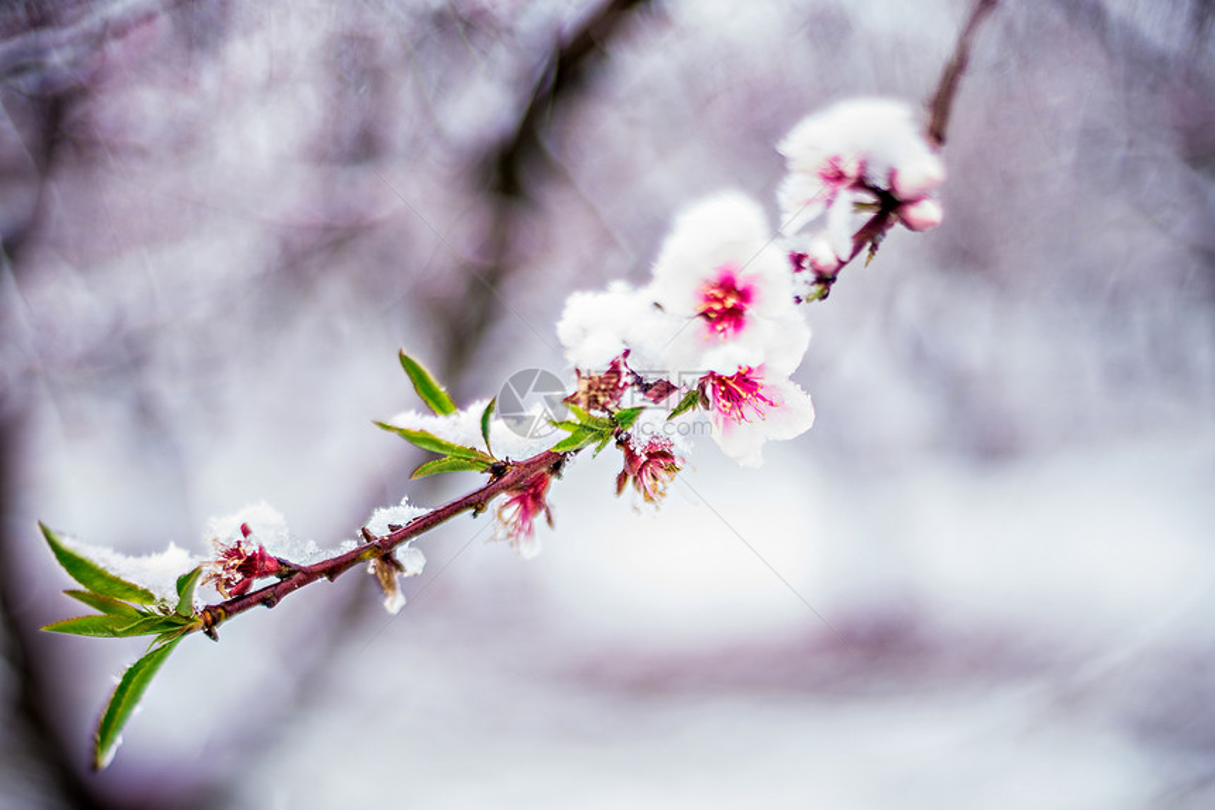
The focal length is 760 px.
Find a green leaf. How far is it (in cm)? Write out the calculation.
Pixel: (126, 703)
Endpoints: (93, 766), (173, 641)
Apparent size = sqrt((173 - 93)^2 + (766 - 641)^2) = 148 px
True size: about 2.7 cm
Distance from the camera = focal length * true size / apparent size = 760 * 2.7 / 148 = 13.9 cm
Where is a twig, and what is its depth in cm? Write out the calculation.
Pixel: (386, 542)
Endpoints: (202, 626), (567, 454)
Apparent size = sqrt((567 - 202)^2 + (626 - 454)^2) = 403 px
True size: about 7.8 cm
Distance from the camera = focal length * true size / apparent size = 760 * 7.8 / 403 = 14.7 cm
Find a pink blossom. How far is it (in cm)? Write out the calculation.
Pixel: (724, 293)
Endpoints: (715, 195), (731, 372)
Apparent size = sqrt((731 - 715)^2 + (372 - 195)^2) = 178 px
True size: about 3.2 cm
Distance from the camera = focal length * true size / apparent size = 760 * 3.2 / 178 = 13.7 cm
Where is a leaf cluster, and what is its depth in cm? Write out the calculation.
Pixel: (120, 625)
Endpoints: (109, 761), (115, 574)
Apparent size = sqrt((115 - 109)^2 + (761 - 574)^2) = 187 px
True size: about 3.4 cm
Distance from the camera = focal length * true size / apparent size = 760 * 3.4 / 187 = 13.8 cm
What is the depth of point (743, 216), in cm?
13.6
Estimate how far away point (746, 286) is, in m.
0.138
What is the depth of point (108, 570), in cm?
13.6
